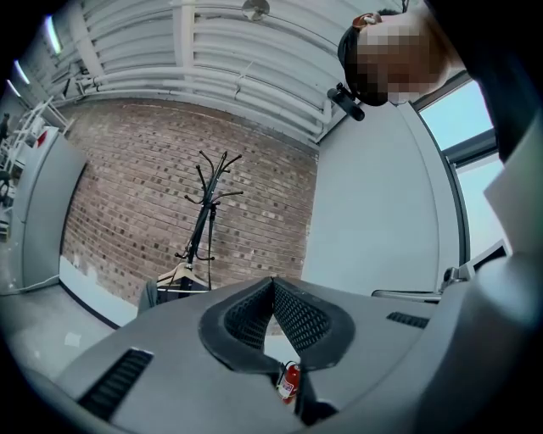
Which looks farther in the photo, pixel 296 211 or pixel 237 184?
pixel 296 211

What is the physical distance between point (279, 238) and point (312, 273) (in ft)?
1.438

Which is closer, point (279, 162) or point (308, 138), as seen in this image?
point (279, 162)

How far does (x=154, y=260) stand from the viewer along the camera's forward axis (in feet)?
2.575

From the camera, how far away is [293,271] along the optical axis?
1158 millimetres

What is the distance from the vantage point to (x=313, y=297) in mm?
65

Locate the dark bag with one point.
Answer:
[173, 292]

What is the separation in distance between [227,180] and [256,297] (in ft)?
3.769

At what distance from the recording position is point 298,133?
149.6cm

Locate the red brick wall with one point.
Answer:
(126, 186)

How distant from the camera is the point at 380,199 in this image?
2.295 ft

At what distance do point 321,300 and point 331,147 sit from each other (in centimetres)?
169.4

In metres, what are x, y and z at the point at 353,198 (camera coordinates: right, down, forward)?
(0.659, -0.135, 0.918)

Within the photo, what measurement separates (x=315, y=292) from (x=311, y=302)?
0.037ft

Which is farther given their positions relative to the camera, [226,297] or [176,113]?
[176,113]

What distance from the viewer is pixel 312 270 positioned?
3.517 feet

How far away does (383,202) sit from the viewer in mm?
673

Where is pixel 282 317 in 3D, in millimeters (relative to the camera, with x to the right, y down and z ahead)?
(9, 73, 78)

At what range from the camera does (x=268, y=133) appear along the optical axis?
1.338 m
